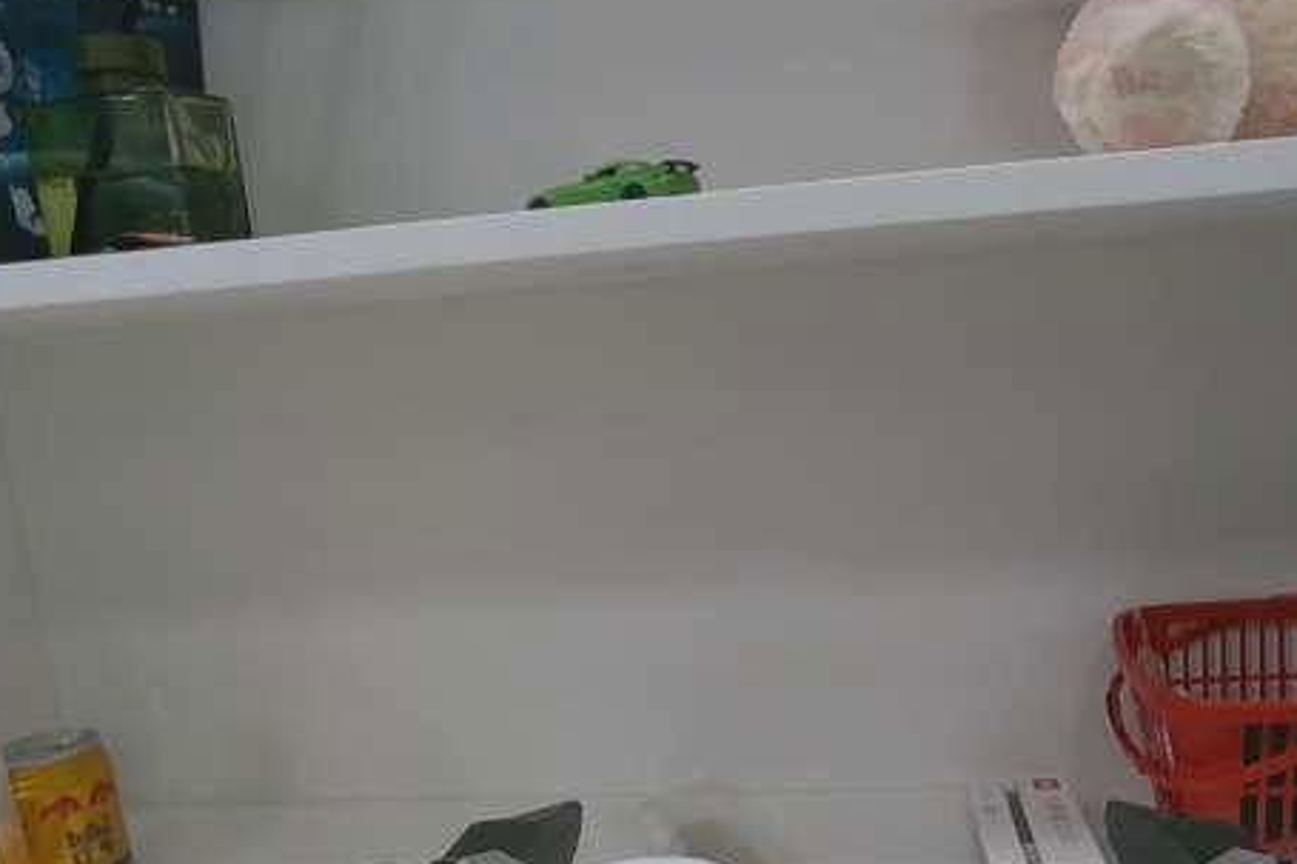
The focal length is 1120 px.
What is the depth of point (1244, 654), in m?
0.657
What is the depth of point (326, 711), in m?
0.753
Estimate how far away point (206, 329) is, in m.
0.703
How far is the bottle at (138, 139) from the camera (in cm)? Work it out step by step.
Real size ≈ 10.1 cm
Edges: (32, 157), (232, 125)
Size in the image = √((232 - 32)² + (157 - 125)²) = 203 px
Distance from the camera = focal length · real size / size in the image = 1120 · 10.1 / 203 = 55.7 cm
